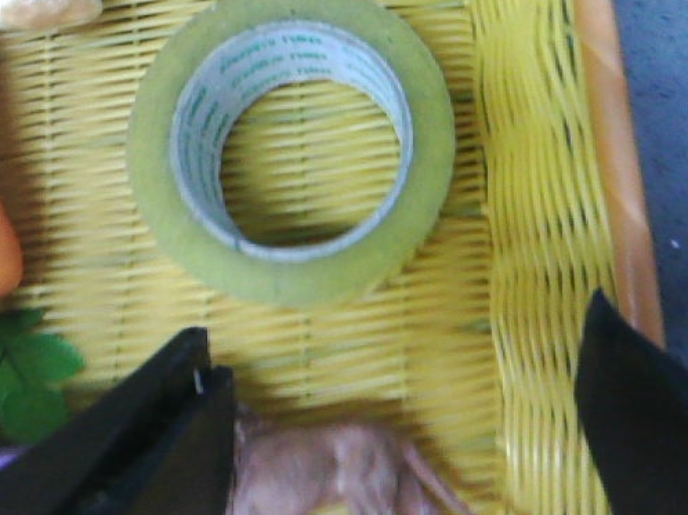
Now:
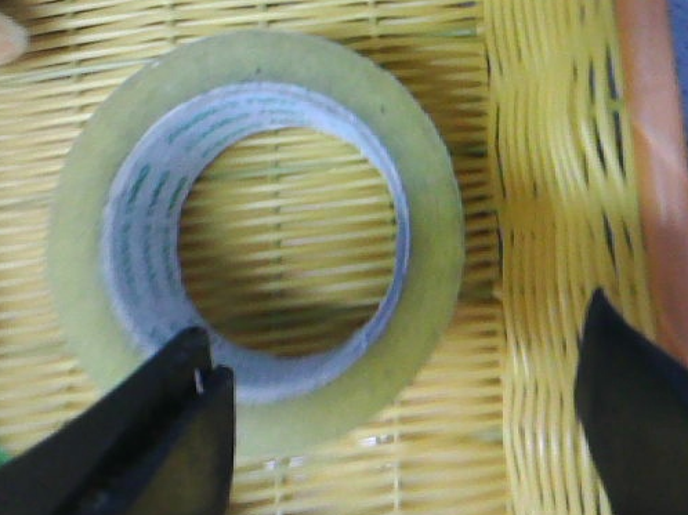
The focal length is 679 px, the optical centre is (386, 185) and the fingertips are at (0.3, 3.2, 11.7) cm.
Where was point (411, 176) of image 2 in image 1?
[412, 90]
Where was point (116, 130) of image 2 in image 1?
[182, 57]
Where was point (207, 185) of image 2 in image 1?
[244, 127]
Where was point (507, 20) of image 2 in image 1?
out of view
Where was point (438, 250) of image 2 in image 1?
[435, 145]
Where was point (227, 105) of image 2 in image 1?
[267, 42]
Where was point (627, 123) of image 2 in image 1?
[578, 43]
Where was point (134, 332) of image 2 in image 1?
[196, 209]
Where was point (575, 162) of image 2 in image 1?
[540, 80]
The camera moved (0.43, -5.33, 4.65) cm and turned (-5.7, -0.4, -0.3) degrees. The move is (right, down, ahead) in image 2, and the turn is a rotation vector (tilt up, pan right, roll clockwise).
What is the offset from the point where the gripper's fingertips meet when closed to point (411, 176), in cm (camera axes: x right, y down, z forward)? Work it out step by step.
Match in image 1: (412, 90)
Lens distortion: small
With the camera's turn undone = (412, 90) rotated by (5.7, 0.4, 0.3) degrees = (418, 20)
Shift in y = 20 - 176 = -156 px
Pixels from centre = 20 - 185 = -165 px
Depth = (focal length * move down - pixels from centre * move ahead) / shift = (679 * (-5.33) - (-165) * 4.65) / (-156) = (-3619.07 - (-767.25)) / (-156) = -2851.82 / (-156) = 18.3 cm
Right of the camera = (x - centre x) * depth / focal length = (411 - 386) * 18.3 / 679 = 0.7 cm
Down from the camera = (y - centre y) * depth / focal length = (176 - 185) * 18.3 / 679 = -0.2 cm
From the fingertips = (right, down, depth) - fingertips = (0.7, -0.2, 18.3) - (0.3, 3.2, 11.7) = (0.4, -3.4, 6.6) cm
Between the fingers? no
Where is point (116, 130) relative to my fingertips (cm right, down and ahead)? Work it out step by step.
Match in image 1: (182, 57)
Lens distortion: small
With the camera's turn undone = (182, 57) rotated by (5.7, 0.4, 0.3) degrees = (183, -15)
Shift in y = -15 - 130 = -145 px
Pixels from centre = -15 - 185 = -200 px
Depth = (focal length * move down - pixels from centre * move ahead) / shift = (679 * (-5.33) - (-200) * 4.65) / (-145) = (-3619.07 - (-930)) / (-145) = -2689.07 / (-145) = 18.5 cm
Right of the camera = (x - centre x) * depth / focal length = (116 - 386) * 18.5 / 679 = -7.4 cm
Down from the camera = (y - centre y) * depth / focal length = (130 - 185) * 18.5 / 679 = -1.5 cm
From the fingertips = (right, down, depth) - fingertips = (-7.4, -1.5, 18.5) - (0.3, 3.2, 11.7) = (-7.7, -4.7, 6.8) cm
Between the fingers? no
